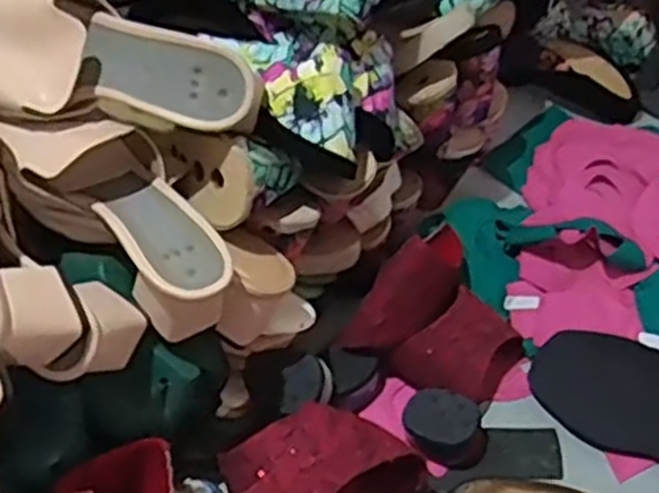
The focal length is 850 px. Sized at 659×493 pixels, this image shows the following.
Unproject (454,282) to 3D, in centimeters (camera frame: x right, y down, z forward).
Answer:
(10.5, 3.1, 71.4)

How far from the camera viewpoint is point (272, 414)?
25.82 inches

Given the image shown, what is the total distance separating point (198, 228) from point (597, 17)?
638 millimetres

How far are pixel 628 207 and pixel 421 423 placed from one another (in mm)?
378

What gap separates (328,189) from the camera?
2.172 feet

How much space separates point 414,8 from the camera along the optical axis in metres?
0.861

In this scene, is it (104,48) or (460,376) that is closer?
(104,48)

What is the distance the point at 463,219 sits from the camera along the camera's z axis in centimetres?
81.1

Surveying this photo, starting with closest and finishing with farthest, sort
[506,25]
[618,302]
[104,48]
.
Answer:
[104,48] < [618,302] < [506,25]

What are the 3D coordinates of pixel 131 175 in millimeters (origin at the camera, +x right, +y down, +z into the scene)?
(-139, -49, 628)

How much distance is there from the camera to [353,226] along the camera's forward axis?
718mm

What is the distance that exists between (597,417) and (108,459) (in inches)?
15.23

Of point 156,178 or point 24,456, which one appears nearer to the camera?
point 24,456

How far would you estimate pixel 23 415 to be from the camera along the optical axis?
545 millimetres

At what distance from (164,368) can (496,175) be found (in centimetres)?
47.2

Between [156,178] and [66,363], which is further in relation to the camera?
[156,178]

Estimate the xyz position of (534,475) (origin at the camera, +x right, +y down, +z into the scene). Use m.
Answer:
(0.166, 0.186, 0.669)

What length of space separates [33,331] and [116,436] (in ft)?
0.381

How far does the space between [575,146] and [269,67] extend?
0.427 meters

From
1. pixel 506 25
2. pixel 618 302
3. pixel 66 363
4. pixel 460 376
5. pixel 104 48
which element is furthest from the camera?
pixel 506 25

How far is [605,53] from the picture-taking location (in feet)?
3.355

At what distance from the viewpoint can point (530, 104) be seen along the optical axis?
1.010 meters

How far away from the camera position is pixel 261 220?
0.638m
